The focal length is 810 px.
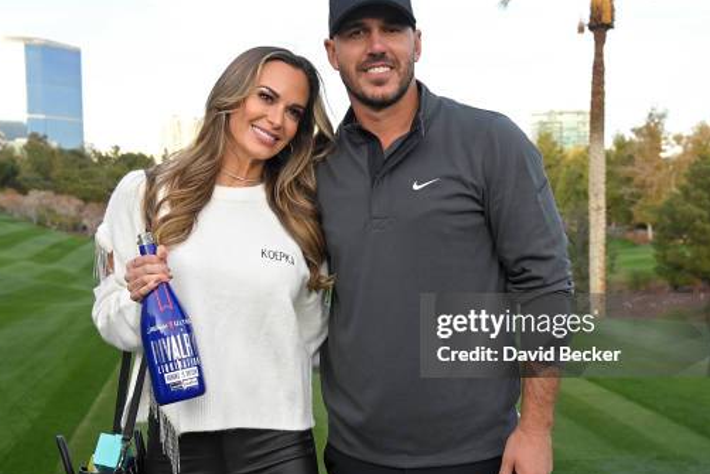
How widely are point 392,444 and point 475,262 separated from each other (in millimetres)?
647

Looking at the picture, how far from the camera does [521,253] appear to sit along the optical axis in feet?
8.35

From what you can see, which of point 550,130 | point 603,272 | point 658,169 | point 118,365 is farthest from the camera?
point 550,130

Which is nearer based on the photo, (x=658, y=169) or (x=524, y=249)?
(x=524, y=249)

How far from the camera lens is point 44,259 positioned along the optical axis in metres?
32.6

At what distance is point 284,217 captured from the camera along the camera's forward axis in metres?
2.76

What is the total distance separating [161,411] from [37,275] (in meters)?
26.5

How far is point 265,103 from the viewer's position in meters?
2.83

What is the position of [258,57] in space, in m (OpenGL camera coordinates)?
(-0.34, 0.63, -2.81)

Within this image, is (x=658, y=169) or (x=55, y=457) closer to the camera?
(x=55, y=457)

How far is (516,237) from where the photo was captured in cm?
254

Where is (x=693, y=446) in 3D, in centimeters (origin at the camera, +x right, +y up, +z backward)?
(289, -179, -695)

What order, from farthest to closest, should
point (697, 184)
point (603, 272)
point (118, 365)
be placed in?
1. point (697, 184)
2. point (603, 272)
3. point (118, 365)

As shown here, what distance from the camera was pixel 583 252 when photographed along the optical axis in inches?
840

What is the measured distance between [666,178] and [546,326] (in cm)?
3743

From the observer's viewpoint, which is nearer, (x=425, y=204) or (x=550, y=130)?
(x=425, y=204)

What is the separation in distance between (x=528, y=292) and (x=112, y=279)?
1.39 m

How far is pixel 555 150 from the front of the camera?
54.2m

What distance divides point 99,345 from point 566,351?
11396 millimetres

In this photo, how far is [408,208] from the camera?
2556 millimetres

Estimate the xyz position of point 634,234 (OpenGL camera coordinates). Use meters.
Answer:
(16.24, 0.16, -47.29)

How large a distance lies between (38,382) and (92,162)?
136ft

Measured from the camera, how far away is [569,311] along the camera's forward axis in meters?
2.61
